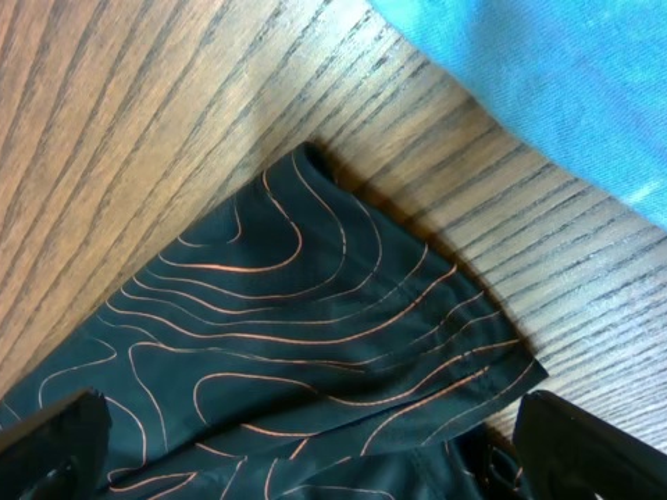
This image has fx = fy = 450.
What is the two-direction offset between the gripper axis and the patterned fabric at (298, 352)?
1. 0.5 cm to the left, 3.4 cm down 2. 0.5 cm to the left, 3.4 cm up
1
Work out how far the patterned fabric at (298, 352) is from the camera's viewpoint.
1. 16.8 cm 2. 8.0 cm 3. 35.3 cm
1
